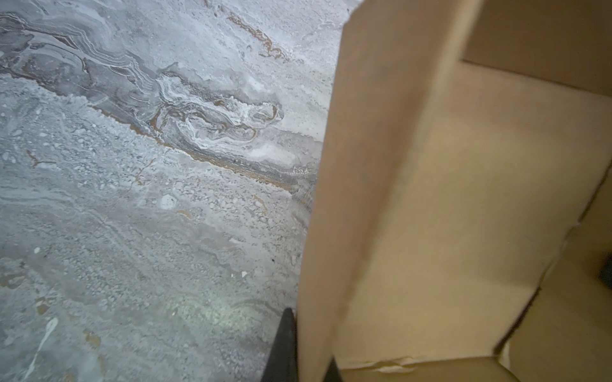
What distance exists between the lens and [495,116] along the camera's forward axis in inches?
5.19

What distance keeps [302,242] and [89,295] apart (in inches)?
5.16

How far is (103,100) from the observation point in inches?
6.38

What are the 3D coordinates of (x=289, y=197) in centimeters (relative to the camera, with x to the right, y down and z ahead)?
(-0.8, 0.2, 15.9)

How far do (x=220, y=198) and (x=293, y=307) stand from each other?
0.280ft

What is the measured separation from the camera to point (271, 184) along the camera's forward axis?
16.0cm

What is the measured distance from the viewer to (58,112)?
15.5 cm

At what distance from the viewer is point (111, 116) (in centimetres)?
15.9

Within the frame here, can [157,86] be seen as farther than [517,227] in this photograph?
Yes

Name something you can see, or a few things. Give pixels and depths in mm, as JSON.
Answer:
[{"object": "paper box", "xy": [447, 198], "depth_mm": 132}, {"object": "bare tabletop", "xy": [132, 198], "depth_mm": 145}]

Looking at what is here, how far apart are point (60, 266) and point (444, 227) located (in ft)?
0.772

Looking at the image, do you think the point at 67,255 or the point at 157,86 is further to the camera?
the point at 157,86

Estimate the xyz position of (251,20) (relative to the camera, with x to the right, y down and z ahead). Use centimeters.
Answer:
(-4.7, -15.6, 20.4)

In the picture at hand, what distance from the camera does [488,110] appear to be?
5.17 inches

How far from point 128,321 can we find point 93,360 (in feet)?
0.075

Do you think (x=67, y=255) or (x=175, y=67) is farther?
(x=175, y=67)

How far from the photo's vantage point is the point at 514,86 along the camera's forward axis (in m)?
0.130

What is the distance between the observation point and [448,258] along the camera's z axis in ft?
0.437
